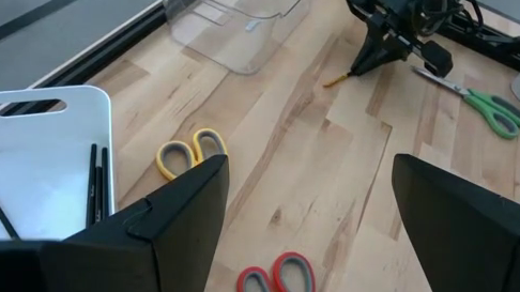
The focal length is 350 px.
Of the white tray near (26, 151) and the yellow scissors near (209, 142), which is nearer to your fingertips?
[1] the white tray
[2] the yellow scissors
[2]
need to line the fingers up with the red-handled scissors near (254, 274), which way, left or right?
[1] right
[2] left
[2]
Distance from the jaw tips to the red-handled scissors near (254, 274) along the approach axis?
[1] 0.15m
[2] 0.22m
[1]
In image space from the wrist cam, does the gripper go up or down toward the red-handled scissors near (254, 274)?
[1] down
[2] up
[1]
